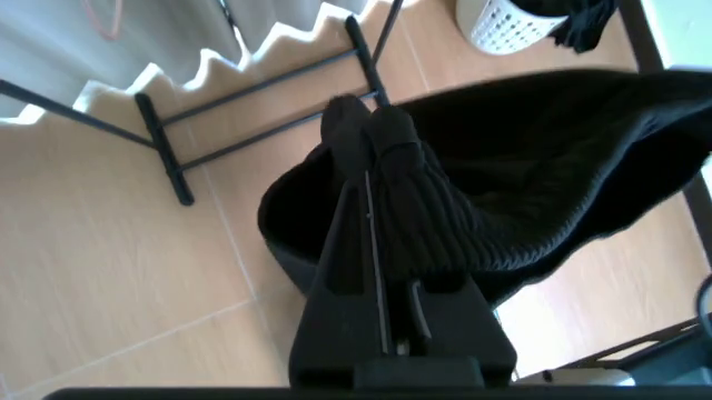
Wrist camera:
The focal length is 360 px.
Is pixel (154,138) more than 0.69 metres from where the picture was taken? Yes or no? Yes.
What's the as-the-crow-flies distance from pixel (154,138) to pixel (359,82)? 0.72 metres.
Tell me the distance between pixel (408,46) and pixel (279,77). 0.48 metres.
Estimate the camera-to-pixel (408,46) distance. 1.32 metres.
